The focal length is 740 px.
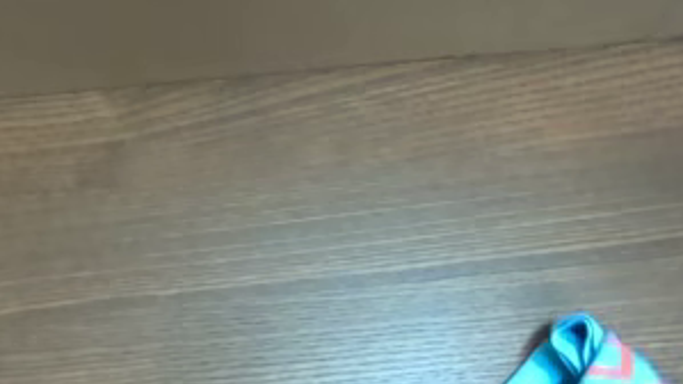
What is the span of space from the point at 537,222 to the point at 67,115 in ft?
1.151

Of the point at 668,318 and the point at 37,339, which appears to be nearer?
the point at 37,339

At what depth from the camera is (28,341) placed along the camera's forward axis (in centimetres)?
47.2

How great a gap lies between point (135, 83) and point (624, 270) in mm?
374

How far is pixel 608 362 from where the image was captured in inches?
18.81

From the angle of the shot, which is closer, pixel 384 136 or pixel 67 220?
pixel 67 220

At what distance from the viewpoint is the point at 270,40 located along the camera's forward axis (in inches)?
20.57

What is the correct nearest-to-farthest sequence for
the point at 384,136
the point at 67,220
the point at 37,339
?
the point at 37,339
the point at 67,220
the point at 384,136

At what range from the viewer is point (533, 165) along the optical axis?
557 mm

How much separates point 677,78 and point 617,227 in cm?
13.6

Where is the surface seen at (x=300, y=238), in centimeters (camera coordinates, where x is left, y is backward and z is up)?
(3.0, -51.9, -3.3)

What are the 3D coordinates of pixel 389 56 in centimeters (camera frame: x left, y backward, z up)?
(-3.4, -57.1, 10.1)

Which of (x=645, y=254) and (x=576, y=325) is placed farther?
(x=645, y=254)

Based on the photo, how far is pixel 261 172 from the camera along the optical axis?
53.6 cm

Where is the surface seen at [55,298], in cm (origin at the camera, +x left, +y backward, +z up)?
(19.5, -48.6, -7.2)

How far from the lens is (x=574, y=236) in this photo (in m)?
0.538

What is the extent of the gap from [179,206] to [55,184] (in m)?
0.092

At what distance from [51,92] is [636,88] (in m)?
0.440

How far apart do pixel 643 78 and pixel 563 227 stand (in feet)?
0.467

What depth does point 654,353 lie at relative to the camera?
0.509m

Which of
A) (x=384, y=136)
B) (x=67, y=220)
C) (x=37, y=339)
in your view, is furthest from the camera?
(x=384, y=136)

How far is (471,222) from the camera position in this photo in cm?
53.5

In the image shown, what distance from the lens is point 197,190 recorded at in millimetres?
526
